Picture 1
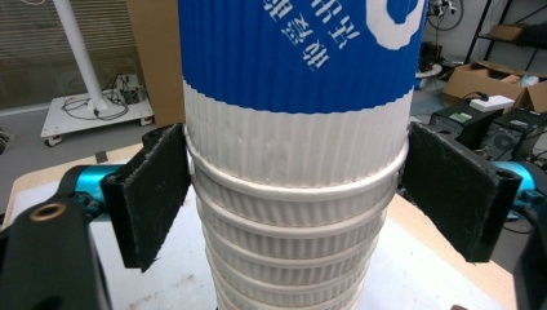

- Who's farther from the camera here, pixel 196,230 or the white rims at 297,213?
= pixel 196,230
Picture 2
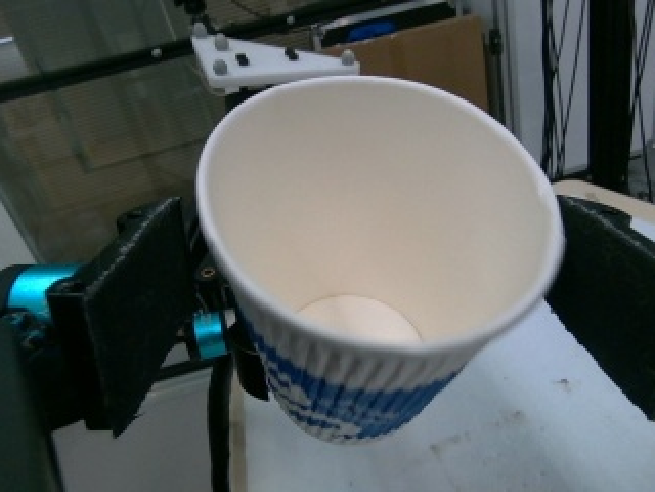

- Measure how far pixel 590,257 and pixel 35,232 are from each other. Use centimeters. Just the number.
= 264
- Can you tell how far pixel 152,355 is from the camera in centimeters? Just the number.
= 8
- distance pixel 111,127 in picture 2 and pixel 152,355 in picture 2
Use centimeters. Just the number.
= 233
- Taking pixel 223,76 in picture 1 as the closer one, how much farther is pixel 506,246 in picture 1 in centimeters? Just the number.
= 111
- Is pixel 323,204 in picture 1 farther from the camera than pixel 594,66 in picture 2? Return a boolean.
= false
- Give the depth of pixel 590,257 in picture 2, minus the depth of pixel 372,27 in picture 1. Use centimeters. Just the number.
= 3
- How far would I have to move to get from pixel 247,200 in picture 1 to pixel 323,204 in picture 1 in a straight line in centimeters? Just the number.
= 2
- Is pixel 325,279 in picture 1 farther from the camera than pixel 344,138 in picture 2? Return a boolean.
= false
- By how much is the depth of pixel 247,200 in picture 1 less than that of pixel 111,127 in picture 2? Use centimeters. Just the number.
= 203
